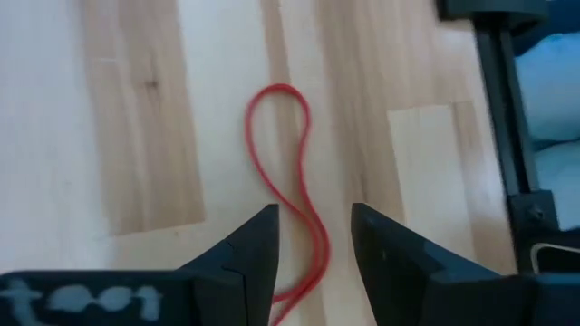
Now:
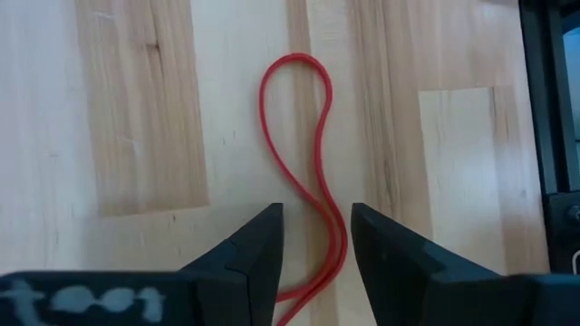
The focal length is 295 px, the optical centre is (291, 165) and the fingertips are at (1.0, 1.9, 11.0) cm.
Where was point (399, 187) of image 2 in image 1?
[374, 195]
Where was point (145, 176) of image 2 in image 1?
[148, 198]
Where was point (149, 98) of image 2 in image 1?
[149, 128]
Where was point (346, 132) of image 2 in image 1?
[325, 149]
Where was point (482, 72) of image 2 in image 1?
[445, 91]
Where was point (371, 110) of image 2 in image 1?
[346, 129]
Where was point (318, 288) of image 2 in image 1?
[305, 293]
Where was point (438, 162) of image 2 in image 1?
[409, 172]
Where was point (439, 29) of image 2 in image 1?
[404, 57]
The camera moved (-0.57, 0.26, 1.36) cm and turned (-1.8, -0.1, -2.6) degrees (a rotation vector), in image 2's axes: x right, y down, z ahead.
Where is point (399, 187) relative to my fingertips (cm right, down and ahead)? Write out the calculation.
Match in image 1: (374, 195)
Lens distortion: small
Without the rotation = (374, 195) rotated by (1.8, 0.1, 2.6) degrees = (373, 189)
Parallax in x = 373 − 399 = -26 px
Pixels from centre = 373 − 291 = 82 px
Depth = (focal length × move right − pixels from centre × move ahead) / parallax = (295 × (-0.57) − 82 × 1.36) / (-26) = (-168.15 − 111.52) / (-26) = -279.67 / (-26) = 10.8 cm
Right of the camera = (x − centre x) × depth / focal length = (399 − 291) × 10.8 / 295 = 4.0 cm
Down from the camera = (y − centre y) × depth / focal length = (187 − 165) × 10.8 / 295 = 0.8 cm
From the fingertips = (right, down, depth) − fingertips = (4.0, 0.8, 10.8) − (1.0, 1.9, 11.0) = (3.0, -1.1, -0.2) cm
Would the fingertips close on that exact spot? maybe
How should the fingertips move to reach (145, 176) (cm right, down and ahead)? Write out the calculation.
Match in image 1: (148, 198)
Lens distortion: small
Without the rotation = (148, 198) rotated by (1.8, 0.1, 2.6) degrees = (148, 182)
Parallax in y = 182 − 176 = 6 px, too small to triangulate
Depth by eye ≈ 9.6 cm
Right of the camera = (x − centre x) × depth / focal length = (145 − 291) × 9.6 / 295 = -4.8 cm
Down from the camera = (y − centre y) × depth / focal length = (176 − 165) × 9.6 / 295 = 0.4 cm
From the fingertips = (right, down, depth) − fingertips = (-4.8, 0.4, 9.6) − (1.0, 1.9, 11.0) = (-5.8, -1.5, -1.4) cm
Would the fingertips close on that exact spot? no
